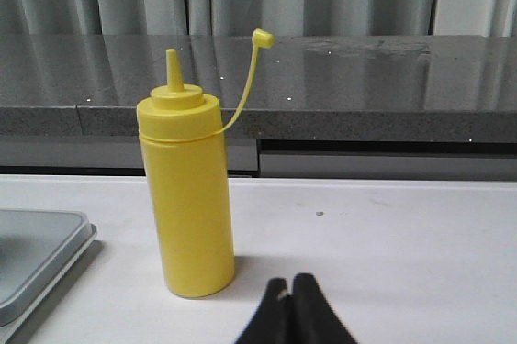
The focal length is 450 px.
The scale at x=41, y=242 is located 14.6 in from the end effector's fingertips.
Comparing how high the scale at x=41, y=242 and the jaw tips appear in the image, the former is higher.
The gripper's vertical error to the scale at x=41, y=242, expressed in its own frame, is 4.7 in down.
